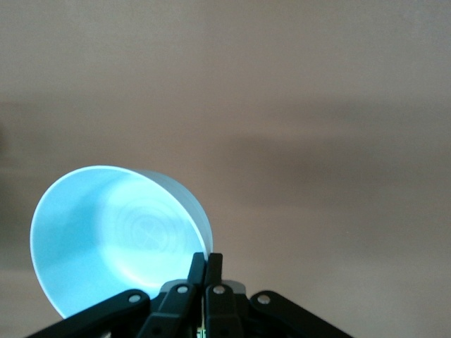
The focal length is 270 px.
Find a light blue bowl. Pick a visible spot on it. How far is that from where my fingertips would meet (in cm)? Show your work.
Where the fingertips would meet: pixel (209, 269), depth ~ 16.4 cm
Light blue bowl: pixel (115, 230), depth ~ 19.8 cm
Forward = object depth - fingertip depth = 19.8 - 16.4 = 3.4 cm
Right of the fingertips ~ -7.1 cm
Down from the fingertips ~ -1.6 cm
Distance = sqrt(forward**2 + right**2 + down**2) = sqrt(3.4**2 + (-7.1)**2 + (-1.6)**2) = 8.0 cm
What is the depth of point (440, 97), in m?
0.414
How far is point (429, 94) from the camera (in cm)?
41.2
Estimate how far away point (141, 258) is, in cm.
20.2
